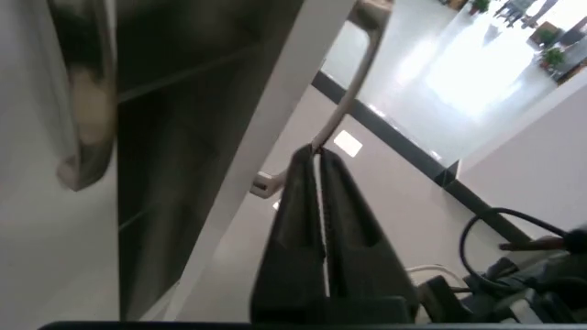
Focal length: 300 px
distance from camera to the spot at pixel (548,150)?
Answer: 1.05 metres
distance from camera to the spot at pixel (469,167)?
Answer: 1.23 metres
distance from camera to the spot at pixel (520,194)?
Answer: 1.12 metres
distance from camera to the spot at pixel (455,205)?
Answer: 1.28 metres
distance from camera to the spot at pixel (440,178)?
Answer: 1.37 metres
